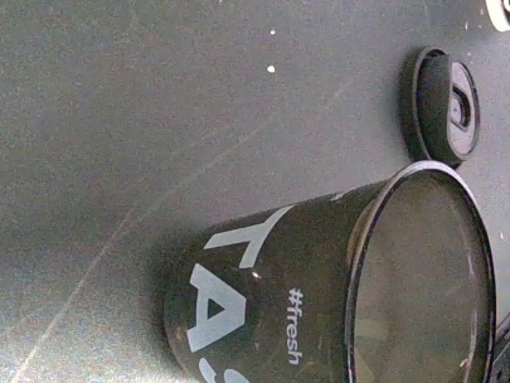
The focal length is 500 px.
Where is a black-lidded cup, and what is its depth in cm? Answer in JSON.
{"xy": [319, 309], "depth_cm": 11.4}
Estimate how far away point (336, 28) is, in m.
0.261
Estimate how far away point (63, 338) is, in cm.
15.4
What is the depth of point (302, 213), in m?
0.135
